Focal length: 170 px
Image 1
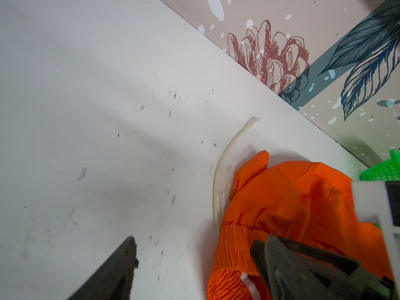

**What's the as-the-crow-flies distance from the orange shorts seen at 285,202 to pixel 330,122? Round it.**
47 centimeters.

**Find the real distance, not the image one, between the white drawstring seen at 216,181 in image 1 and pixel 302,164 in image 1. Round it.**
17 centimeters.

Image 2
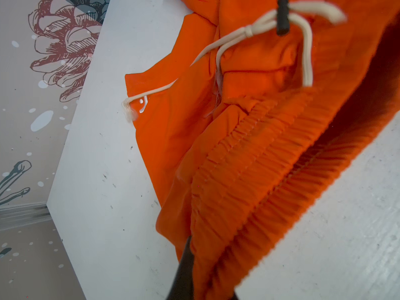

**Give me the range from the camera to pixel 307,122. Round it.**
8 centimeters.

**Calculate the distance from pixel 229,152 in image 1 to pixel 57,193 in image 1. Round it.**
22 centimeters.

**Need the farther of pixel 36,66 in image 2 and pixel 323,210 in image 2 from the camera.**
Pixel 36,66 in image 2.

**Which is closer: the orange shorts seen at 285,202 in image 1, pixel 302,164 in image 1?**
The orange shorts seen at 285,202 in image 1.

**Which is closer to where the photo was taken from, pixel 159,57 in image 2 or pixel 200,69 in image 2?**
Pixel 200,69 in image 2.

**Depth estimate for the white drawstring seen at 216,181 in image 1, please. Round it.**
25 centimeters.

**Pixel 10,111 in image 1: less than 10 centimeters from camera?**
No.

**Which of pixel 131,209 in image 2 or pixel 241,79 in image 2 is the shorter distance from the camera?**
Pixel 241,79 in image 2.

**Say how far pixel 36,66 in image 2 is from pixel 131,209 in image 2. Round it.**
39 centimeters.

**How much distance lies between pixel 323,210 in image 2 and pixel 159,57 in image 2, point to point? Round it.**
31 centimeters.

